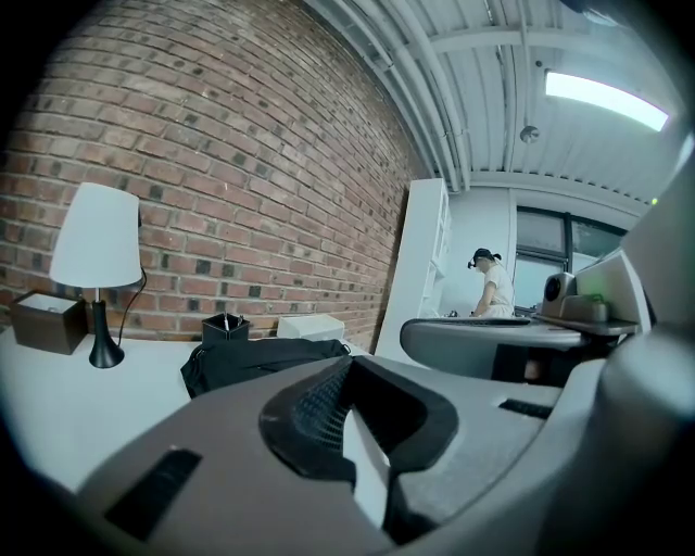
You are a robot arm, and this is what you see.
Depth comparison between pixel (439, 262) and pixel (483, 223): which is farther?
Farther: pixel (483, 223)

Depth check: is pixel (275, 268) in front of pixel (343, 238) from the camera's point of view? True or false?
true

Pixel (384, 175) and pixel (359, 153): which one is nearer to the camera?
pixel (359, 153)

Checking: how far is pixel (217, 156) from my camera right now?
Somewhere near 13.6 in.

